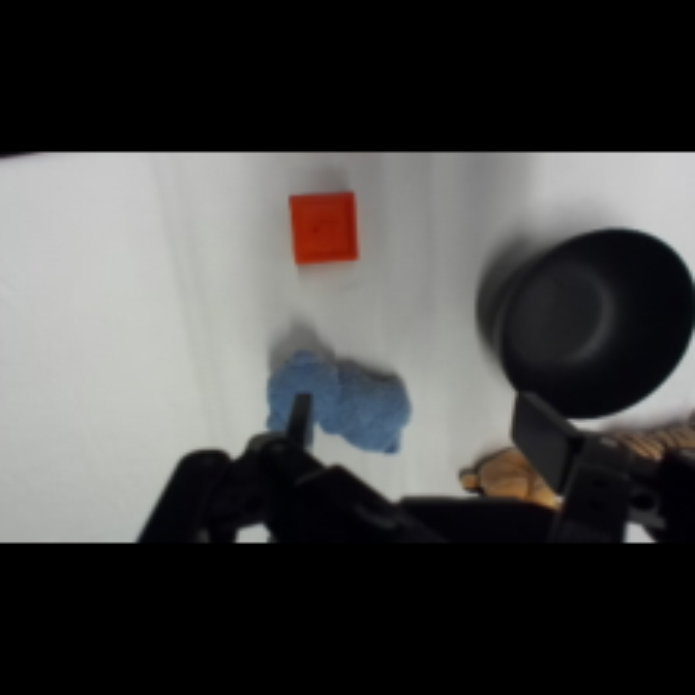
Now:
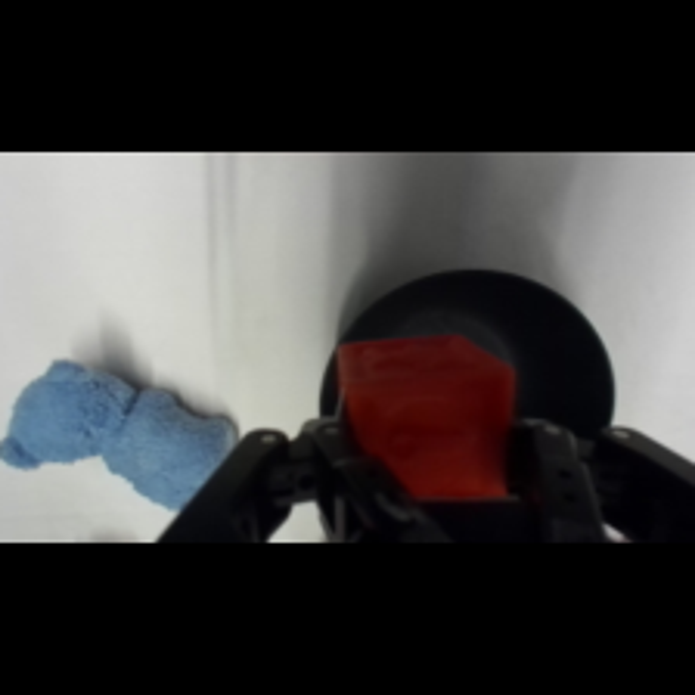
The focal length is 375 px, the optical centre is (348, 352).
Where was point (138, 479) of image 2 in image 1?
[354, 431]
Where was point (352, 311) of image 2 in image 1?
[487, 277]
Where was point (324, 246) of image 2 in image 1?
[464, 233]
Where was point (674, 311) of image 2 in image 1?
out of view
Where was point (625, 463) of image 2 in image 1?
on the gripper
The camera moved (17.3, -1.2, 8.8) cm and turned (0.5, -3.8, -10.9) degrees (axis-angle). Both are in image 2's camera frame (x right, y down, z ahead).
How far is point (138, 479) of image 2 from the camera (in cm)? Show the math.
Same point in image 1: (354, 431)
Lens distortion: small
Without the rotation = (354, 431) rotated by (-0.5, 3.8, 10.9) degrees = (363, 437)
Shift in x = 363 − 138 = 225 px
Pixels from centre = 363 − 348 = 15 px
Depth = (focal length × move right − pixels from centre × move ahead) ÷ shift = (375 × 17.3 − 15 × 8.8) ÷ 225 = (6487.5 − 132) ÷ 225 = 6355.5 ÷ 225 = 28.2 cm
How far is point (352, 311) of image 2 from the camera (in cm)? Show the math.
Same point in image 1: (487, 277)
Lens distortion: small
Without the rotation = (487, 277) rotated by (-0.5, 3.8, 10.9) degrees = (528, 309)
Shift in x = 528 − 352 = 176 px
Pixels from centre = 528 − 348 = 180 px
Depth = (focal length × move right − pixels from centre × move ahead) ÷ shift = (375 × 17.3 − 180 × 8.8) ÷ 176 = (6487.5 − 1584) ÷ 176 = 4903.5 ÷ 176 = 27.9 cm
